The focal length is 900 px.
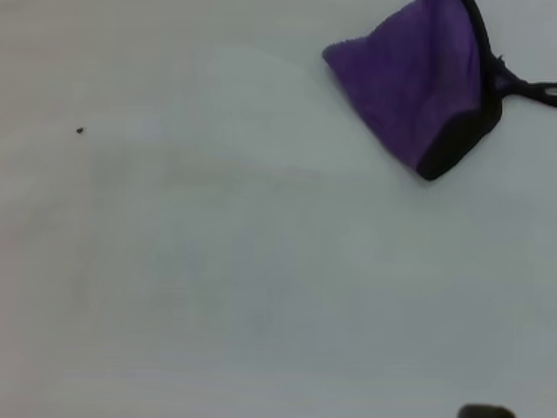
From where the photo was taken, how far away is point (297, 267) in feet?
1.718

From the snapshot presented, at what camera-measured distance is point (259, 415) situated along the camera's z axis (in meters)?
0.479

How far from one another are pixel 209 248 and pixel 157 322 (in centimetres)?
5.4

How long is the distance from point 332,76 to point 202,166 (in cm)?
10.9

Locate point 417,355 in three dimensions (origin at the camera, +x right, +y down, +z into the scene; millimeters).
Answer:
(76, 81, 493)

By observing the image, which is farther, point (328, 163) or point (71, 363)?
point (328, 163)

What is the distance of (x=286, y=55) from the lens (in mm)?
606

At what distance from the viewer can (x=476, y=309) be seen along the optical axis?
50.6cm

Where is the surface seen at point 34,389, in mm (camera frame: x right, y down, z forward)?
(-129, 96, 492)

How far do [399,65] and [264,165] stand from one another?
4.56 inches

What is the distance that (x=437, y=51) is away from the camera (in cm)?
59.4

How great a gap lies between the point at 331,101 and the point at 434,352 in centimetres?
18.3

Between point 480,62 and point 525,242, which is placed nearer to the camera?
point 525,242

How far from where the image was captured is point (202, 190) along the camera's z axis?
0.554 metres

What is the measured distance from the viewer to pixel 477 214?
53.8 centimetres

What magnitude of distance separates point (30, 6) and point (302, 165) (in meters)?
0.227

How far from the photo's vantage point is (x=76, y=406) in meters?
0.486

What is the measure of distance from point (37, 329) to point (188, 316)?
8.2 centimetres

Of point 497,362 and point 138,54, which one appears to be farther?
point 138,54

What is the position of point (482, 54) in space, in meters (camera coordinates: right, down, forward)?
(0.133, -0.102, 0.586)

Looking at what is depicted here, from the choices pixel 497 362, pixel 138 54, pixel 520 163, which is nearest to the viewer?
pixel 497 362

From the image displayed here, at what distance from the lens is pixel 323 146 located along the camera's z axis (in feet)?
1.863

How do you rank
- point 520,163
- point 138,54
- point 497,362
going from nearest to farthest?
point 497,362, point 520,163, point 138,54
